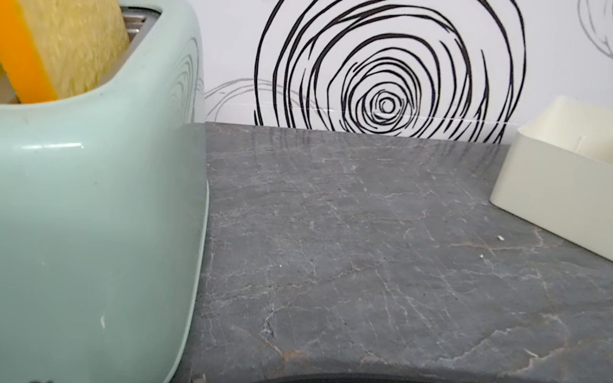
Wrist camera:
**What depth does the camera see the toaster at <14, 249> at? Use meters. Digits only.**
0.132

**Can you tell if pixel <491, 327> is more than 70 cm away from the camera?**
no

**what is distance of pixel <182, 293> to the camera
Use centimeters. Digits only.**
23.2

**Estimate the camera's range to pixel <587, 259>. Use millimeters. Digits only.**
363

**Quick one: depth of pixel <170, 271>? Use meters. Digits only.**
0.197

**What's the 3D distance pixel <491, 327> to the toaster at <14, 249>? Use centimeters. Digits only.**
28.4

